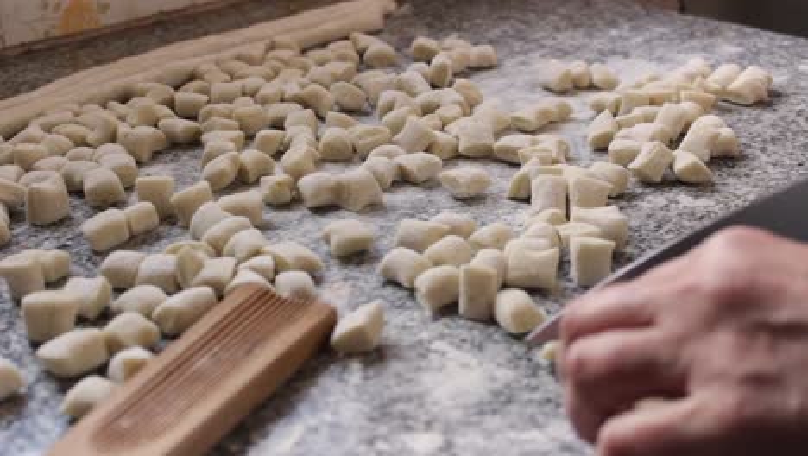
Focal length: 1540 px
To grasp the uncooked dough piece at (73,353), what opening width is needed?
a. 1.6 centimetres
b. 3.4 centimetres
a
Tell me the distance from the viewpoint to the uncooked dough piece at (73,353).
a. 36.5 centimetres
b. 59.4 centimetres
b
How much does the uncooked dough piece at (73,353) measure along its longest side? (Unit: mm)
26 millimetres
